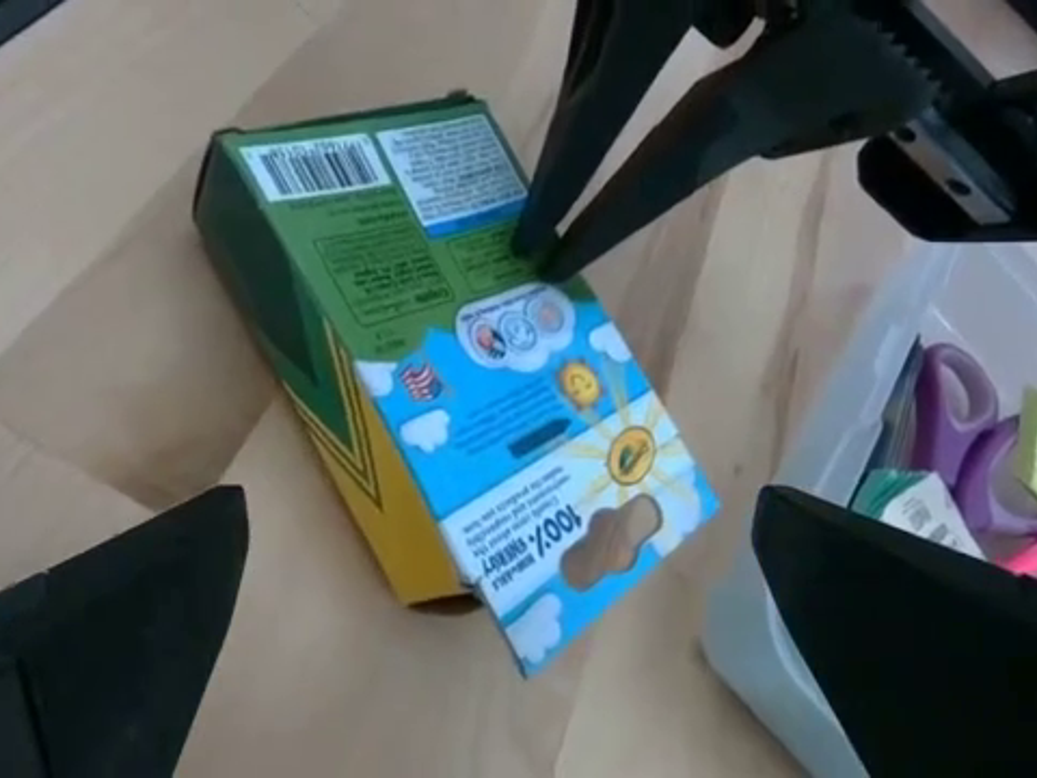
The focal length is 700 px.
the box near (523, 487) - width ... 2.8in.
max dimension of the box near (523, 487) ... 4.5in.
